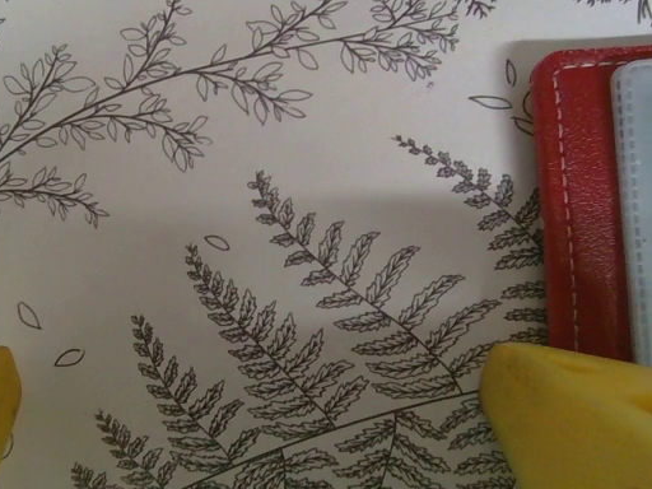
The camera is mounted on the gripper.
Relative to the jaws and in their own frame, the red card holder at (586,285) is 0.058m right, 0.017m up and 0.002m forward.
